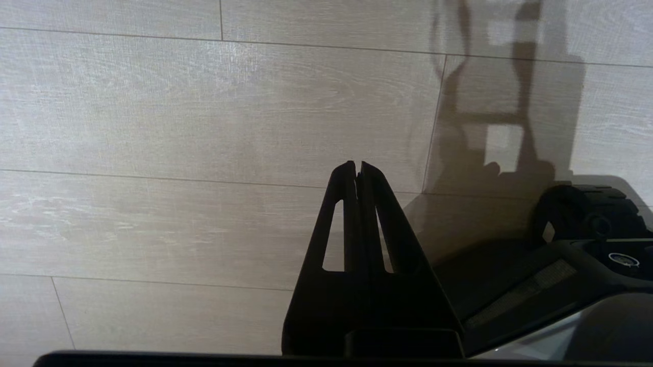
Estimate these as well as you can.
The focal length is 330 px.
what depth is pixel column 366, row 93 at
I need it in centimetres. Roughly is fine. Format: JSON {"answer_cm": 44}
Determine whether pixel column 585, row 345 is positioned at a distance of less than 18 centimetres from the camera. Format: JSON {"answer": false}
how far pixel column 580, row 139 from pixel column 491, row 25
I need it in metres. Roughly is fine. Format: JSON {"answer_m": 0.21}
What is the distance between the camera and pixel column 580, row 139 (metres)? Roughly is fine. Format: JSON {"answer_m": 0.46}
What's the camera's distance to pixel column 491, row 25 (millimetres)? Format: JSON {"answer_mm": 407}
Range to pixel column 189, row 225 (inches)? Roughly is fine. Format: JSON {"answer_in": 21}
